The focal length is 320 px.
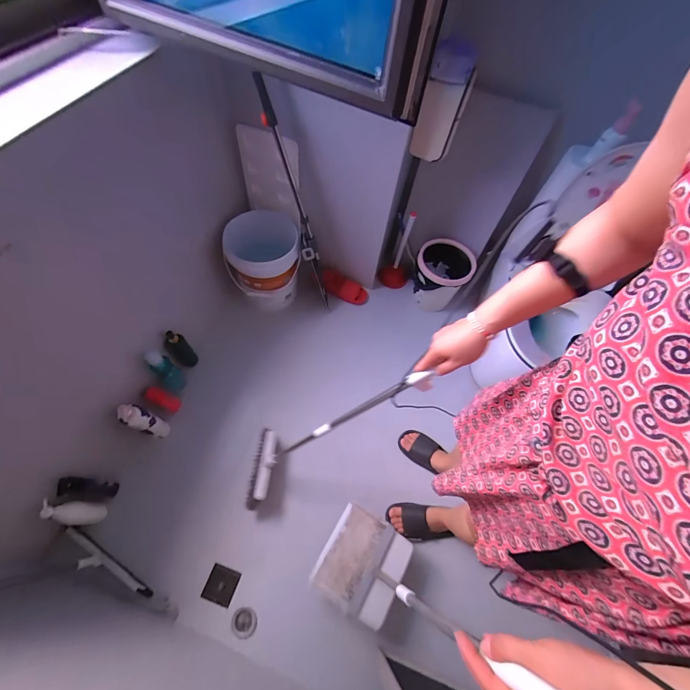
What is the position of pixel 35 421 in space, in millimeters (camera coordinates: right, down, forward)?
(-1361, 338, 1411)

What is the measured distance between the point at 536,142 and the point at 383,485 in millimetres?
1546

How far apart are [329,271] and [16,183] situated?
1.10 meters

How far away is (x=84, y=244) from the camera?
1.20 meters

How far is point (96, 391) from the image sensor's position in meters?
1.55

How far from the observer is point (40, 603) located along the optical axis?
2.679 feet

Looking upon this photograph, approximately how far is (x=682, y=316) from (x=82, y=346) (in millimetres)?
1900

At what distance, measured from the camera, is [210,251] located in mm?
1445

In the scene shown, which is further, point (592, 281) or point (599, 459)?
point (592, 281)

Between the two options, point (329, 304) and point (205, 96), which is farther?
point (329, 304)

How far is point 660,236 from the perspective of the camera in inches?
14.88

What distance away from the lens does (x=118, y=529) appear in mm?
1121

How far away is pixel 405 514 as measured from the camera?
1.17 meters

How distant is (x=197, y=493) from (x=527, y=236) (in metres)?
1.68

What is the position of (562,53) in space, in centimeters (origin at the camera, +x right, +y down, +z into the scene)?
(70.9, -95.0, 104.5)

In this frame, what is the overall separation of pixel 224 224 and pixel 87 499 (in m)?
1.12

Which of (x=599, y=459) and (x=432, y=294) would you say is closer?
(x=599, y=459)

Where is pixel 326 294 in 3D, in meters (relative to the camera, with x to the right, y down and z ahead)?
(-0.092, -0.255, 1.625)

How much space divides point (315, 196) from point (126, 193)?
2.137 ft

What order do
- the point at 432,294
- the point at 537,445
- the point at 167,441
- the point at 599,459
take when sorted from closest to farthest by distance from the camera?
the point at 599,459 < the point at 537,445 < the point at 167,441 < the point at 432,294

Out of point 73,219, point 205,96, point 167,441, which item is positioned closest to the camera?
point 205,96

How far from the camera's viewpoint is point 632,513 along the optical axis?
11.55 inches

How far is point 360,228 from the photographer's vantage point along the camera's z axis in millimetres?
1482
